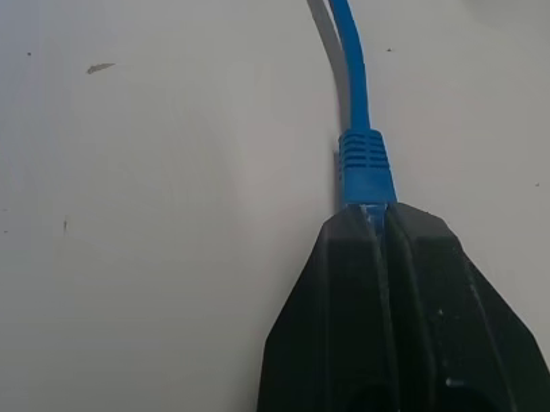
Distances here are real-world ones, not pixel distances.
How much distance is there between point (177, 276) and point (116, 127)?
42 mm

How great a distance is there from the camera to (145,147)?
125 millimetres

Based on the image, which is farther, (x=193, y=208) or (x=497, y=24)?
(x=497, y=24)

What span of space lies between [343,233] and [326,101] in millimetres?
63

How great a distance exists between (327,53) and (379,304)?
9.5cm

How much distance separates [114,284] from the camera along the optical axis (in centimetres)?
10.8

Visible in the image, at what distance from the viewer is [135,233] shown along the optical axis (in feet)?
0.37

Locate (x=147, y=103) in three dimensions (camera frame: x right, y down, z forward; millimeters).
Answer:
(-31, -25, 133)

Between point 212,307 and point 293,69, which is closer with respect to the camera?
point 212,307

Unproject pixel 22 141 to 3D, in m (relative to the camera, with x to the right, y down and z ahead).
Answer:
(-0.057, -0.015, 0.126)

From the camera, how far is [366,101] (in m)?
0.13

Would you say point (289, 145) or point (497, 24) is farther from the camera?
point (497, 24)

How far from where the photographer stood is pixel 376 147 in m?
0.11

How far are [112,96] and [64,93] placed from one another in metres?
0.01

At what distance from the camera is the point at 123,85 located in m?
0.14

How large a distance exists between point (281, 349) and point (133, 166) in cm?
7.0

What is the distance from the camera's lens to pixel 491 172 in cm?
12.4

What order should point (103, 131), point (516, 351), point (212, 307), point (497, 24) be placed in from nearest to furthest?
point (516, 351) → point (212, 307) → point (103, 131) → point (497, 24)

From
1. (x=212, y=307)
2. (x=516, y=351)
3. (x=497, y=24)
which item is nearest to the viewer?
(x=516, y=351)

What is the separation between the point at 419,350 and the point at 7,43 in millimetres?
133

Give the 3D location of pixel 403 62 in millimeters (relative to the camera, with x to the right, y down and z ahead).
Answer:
(36, -40, 143)

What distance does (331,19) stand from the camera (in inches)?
5.99

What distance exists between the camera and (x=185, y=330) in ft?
0.34
